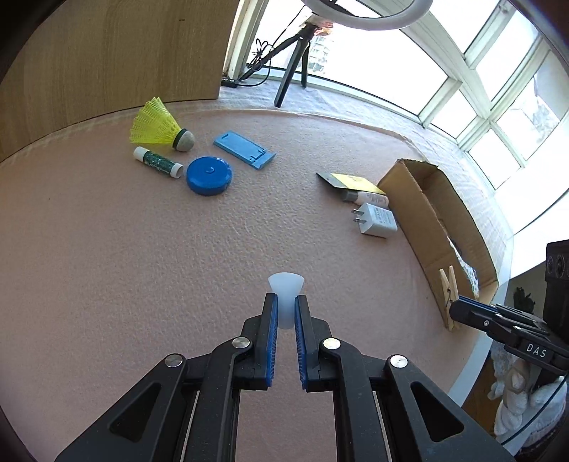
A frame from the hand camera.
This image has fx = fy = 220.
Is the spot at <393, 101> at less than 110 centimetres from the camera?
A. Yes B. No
A.
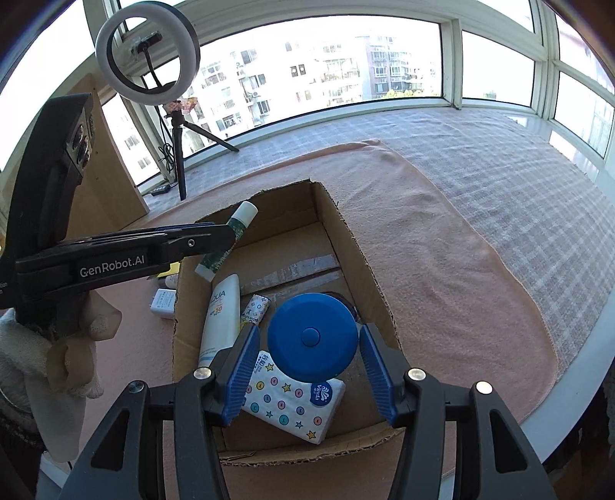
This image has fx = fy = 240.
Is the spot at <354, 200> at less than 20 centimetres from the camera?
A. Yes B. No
B.
